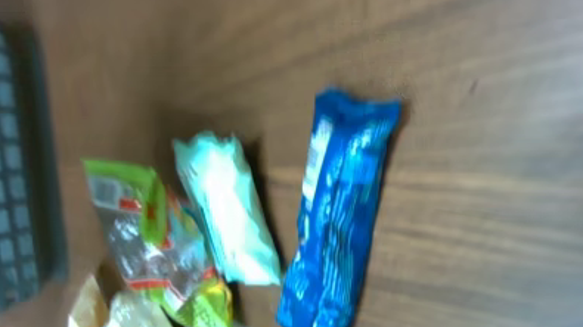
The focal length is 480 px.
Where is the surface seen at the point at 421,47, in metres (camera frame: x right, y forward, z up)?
(0.076, 0.278, 0.067)

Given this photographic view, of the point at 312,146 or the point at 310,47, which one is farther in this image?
the point at 310,47

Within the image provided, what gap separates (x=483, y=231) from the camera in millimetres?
268

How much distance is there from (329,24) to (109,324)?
35.4 centimetres

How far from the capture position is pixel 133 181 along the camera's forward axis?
1.270ft

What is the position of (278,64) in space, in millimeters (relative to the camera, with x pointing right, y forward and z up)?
(-9, 351, 72)

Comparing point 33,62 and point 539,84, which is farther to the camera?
point 33,62

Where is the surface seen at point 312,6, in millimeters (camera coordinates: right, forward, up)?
(14, 324, 105)

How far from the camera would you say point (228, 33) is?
1.246 ft

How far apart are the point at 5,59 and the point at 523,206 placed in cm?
55.6

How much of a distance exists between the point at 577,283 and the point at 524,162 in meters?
0.07

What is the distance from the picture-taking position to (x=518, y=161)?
25.0 centimetres

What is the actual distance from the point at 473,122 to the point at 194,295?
0.846 feet

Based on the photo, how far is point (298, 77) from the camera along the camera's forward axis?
13.40 inches

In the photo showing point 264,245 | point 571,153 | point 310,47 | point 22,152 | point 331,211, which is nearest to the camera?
point 571,153

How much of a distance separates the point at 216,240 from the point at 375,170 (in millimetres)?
149

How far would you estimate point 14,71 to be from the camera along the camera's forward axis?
1.846 ft

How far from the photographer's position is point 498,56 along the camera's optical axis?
25.0cm

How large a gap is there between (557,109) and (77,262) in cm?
58.4

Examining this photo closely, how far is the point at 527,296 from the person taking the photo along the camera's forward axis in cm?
25.6

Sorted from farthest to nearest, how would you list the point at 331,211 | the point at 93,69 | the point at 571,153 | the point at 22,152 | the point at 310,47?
the point at 22,152
the point at 93,69
the point at 310,47
the point at 331,211
the point at 571,153

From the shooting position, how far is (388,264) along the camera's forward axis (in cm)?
31.2

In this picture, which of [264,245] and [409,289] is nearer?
[409,289]
